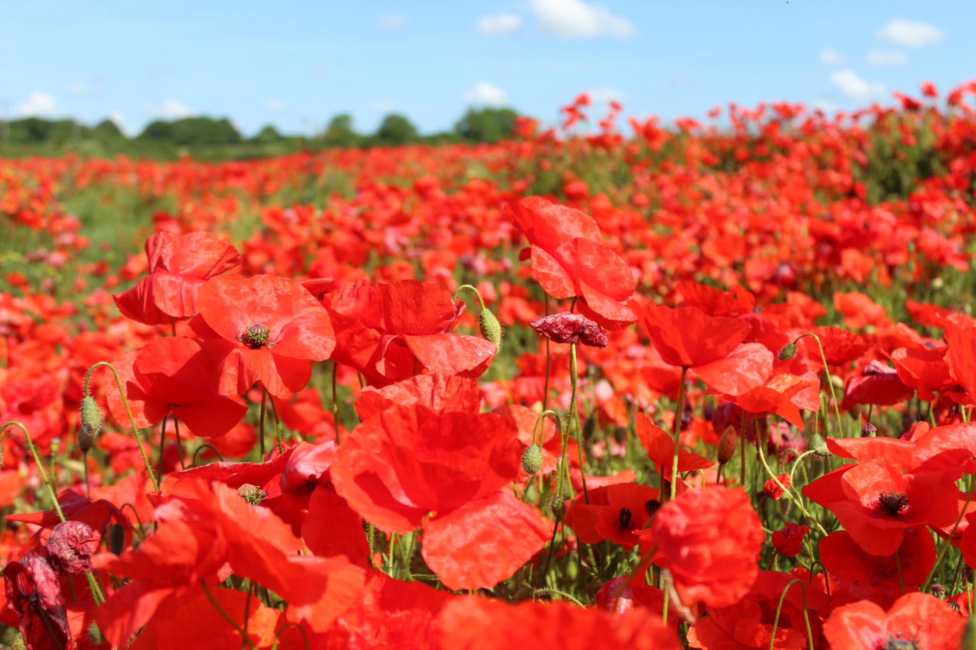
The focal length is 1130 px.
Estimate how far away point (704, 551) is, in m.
0.386
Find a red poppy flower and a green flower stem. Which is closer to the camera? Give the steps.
Red poppy flower: at (443, 490), depth: about 42.3 cm
Green flower stem: at (677, 433), depth: about 48.2 cm
Comparison: 42.3 < 48.2
Answer: red poppy flower
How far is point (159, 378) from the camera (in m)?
0.513
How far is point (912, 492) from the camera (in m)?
0.474
